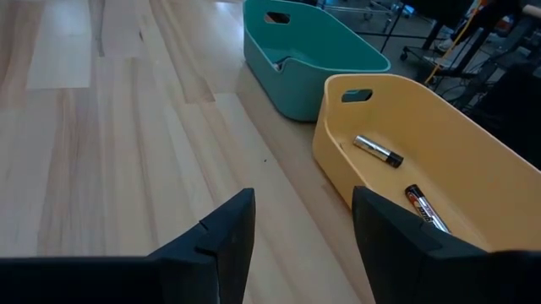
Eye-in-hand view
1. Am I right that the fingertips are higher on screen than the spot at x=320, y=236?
Yes.
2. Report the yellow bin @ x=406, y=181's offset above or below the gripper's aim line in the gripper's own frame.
For the arm to point straight at the yellow bin @ x=406, y=181, its up/down shift in gripper coordinates is 4.3cm down.
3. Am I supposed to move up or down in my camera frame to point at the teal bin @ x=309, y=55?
From the wrist cam's viewpoint, getting the tool on the teal bin @ x=309, y=55 means going up.
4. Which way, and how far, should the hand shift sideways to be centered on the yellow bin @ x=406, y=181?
With respect to the gripper tips, the lateral displacement of the yellow bin @ x=406, y=181 is 9.6cm to the right.
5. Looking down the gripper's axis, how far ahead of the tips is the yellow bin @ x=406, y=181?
Moving straight along its axis, the tool tip reaches the level of the yellow bin @ x=406, y=181 after 10.3cm.
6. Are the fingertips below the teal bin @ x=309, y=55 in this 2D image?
Yes.
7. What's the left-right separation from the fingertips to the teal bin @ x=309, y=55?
I need to move sideways to line up with the teal bin @ x=309, y=55, and the move is 3.4cm to the right.
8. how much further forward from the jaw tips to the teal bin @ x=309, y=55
Along where the gripper points, the separation between its tips and the teal bin @ x=309, y=55 is 26.3cm.
